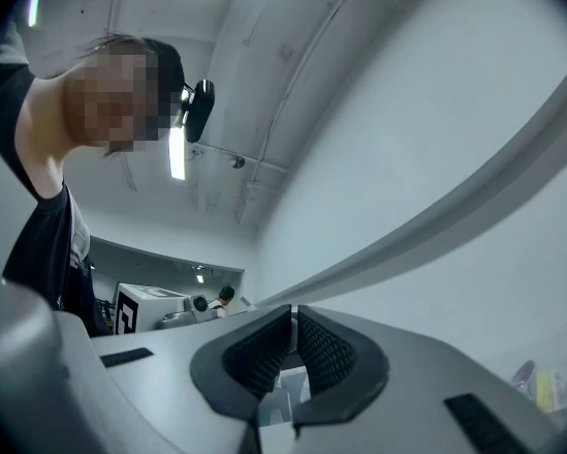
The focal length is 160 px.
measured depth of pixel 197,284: 397 centimetres
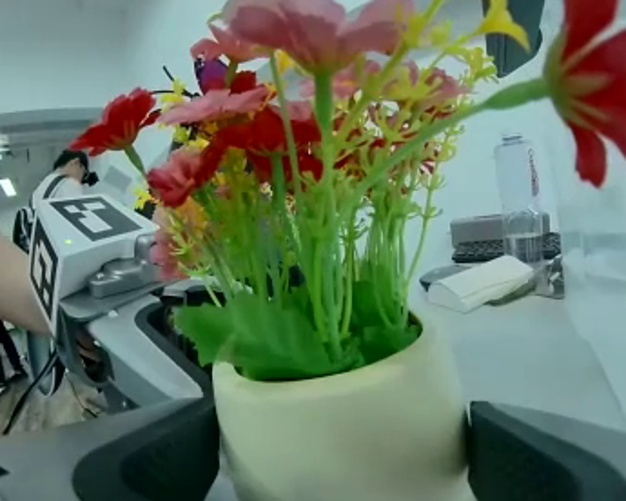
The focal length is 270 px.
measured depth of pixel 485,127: 66 centimetres
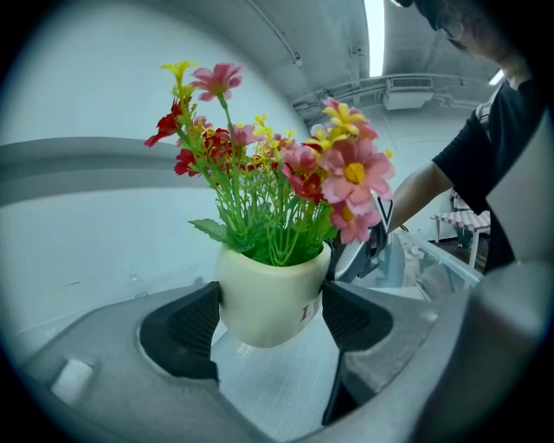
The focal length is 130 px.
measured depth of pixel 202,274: 65 centimetres
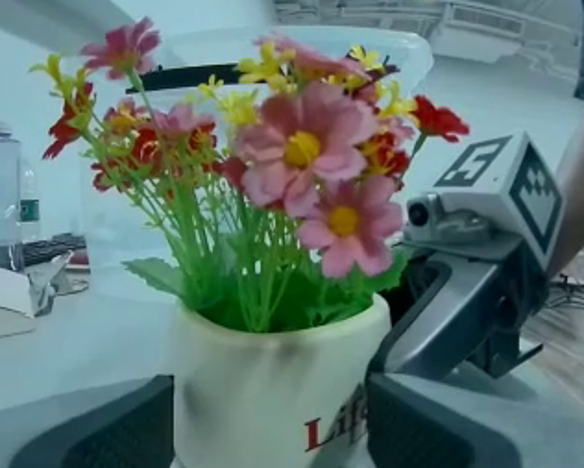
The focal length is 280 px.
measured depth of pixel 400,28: 299 centimetres
